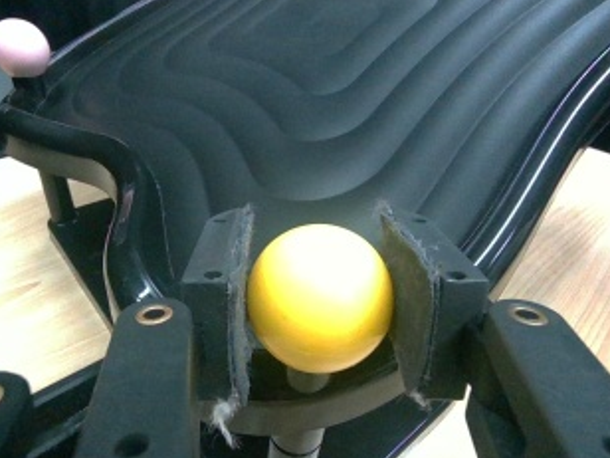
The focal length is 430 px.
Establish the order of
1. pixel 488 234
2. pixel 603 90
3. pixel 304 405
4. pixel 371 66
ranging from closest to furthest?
pixel 304 405 < pixel 488 234 < pixel 603 90 < pixel 371 66

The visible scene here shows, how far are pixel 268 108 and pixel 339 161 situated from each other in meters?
0.05

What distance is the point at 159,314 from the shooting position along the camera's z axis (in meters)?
0.07

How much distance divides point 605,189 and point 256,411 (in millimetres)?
469

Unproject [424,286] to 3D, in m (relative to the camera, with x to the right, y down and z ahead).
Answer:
(0.021, 0.010, 0.076)

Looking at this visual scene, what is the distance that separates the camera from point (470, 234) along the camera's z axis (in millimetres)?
141

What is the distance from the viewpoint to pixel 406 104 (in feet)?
0.58

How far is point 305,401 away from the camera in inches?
4.41

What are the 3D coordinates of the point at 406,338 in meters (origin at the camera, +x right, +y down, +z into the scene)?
(0.019, 0.020, 0.082)

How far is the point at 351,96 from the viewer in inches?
7.24

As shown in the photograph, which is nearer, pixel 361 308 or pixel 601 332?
pixel 361 308

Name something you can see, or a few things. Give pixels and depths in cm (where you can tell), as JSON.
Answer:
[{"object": "pink ball", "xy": [20, 46]}, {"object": "yellow ball", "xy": [321, 296], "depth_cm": 7.8}]

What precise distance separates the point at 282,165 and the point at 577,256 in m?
0.28

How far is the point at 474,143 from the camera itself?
16.0 cm

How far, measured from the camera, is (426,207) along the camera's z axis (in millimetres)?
150

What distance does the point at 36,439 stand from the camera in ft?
0.18

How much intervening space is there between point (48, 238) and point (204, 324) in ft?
0.94

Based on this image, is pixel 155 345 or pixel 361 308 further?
pixel 361 308
